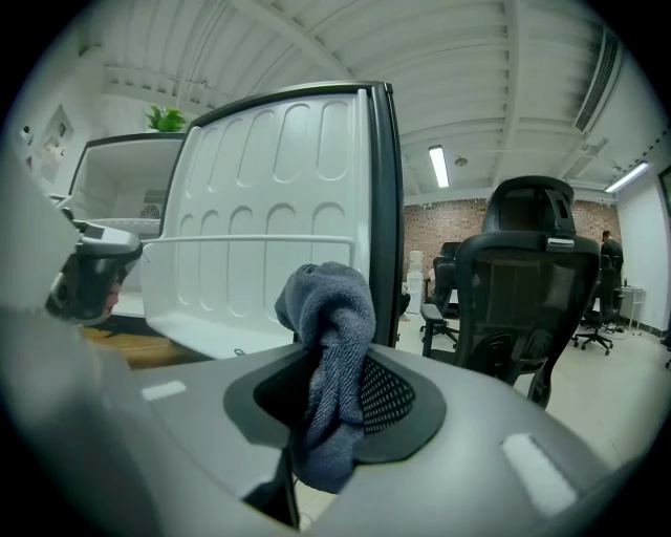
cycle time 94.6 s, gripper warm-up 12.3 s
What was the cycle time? The cycle time was 94.6 s.
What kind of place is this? An office or workshop space
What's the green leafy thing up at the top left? It's a plant.
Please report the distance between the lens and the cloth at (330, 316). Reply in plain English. About 8.1 cm from the camera.
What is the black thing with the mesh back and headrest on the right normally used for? It's used for sitting on, usually at a desk.
